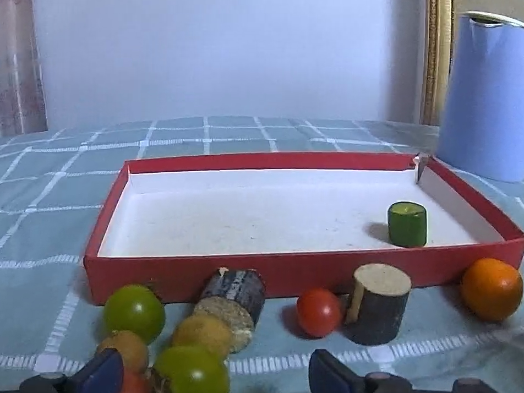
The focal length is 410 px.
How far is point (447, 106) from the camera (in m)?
0.50
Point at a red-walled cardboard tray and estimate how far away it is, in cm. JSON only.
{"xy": [166, 224], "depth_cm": 33.8}
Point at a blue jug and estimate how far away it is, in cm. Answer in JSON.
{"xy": [487, 123], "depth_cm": 44.1}
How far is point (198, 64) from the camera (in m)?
1.12
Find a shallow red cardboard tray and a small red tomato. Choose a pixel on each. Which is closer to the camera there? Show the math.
Shallow red cardboard tray: pixel (178, 279), depth ≈ 24.1 cm
Small red tomato: pixel (318, 309), depth ≈ 21.4 cm
Compare the depths: 21.4 < 24.1
Closer: small red tomato
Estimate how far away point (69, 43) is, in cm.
115.5
